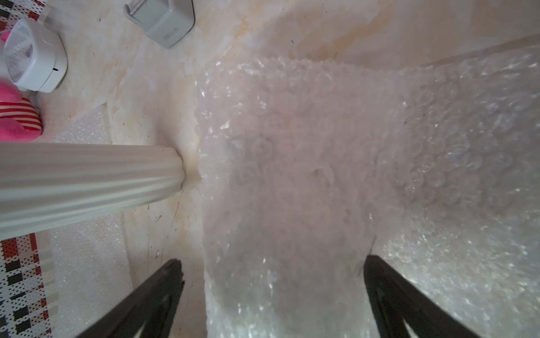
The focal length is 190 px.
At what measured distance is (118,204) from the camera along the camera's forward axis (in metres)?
0.163

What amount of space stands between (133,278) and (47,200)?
212 mm

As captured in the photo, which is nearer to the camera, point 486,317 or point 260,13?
point 486,317

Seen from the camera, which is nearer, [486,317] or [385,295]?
[385,295]

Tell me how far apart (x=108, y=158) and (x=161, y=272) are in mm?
124

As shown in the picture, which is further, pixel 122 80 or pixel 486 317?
pixel 122 80

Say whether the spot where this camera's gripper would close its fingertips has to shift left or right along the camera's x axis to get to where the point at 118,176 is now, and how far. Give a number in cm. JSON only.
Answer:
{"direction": "left", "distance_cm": 12.9}

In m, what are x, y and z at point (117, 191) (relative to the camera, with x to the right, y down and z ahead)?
(-0.129, 0.020, 0.158)

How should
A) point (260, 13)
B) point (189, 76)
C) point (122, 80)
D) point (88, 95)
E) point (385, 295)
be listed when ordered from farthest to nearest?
point (88, 95) > point (122, 80) > point (189, 76) > point (260, 13) > point (385, 295)

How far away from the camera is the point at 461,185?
11.3 centimetres

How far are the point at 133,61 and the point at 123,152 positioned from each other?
0.513 ft

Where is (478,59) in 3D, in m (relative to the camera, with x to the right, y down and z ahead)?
(0.118, -0.056, 0.107)

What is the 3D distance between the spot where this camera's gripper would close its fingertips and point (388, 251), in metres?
0.088

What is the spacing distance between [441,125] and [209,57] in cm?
20.3

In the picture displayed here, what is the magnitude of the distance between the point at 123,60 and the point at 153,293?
12.22 inches

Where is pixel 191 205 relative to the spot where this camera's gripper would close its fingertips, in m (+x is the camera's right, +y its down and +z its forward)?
(-0.092, -0.009, 0.122)

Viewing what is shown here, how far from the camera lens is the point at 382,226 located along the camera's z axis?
0.426ft

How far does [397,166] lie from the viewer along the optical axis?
0.126 metres

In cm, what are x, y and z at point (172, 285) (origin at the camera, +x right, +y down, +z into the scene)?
(-4.6, 5.2, 8.8)

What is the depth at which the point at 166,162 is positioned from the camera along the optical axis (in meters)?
0.202

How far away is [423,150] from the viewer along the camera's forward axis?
120mm

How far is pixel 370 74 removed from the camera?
130mm

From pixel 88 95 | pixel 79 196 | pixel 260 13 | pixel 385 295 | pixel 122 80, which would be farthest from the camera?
pixel 88 95

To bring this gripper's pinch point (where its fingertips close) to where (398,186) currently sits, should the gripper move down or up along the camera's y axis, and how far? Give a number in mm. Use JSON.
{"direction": "up", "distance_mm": 38}

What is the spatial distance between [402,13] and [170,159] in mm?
230

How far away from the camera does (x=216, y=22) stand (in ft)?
0.625

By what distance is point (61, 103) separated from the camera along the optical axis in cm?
36.0
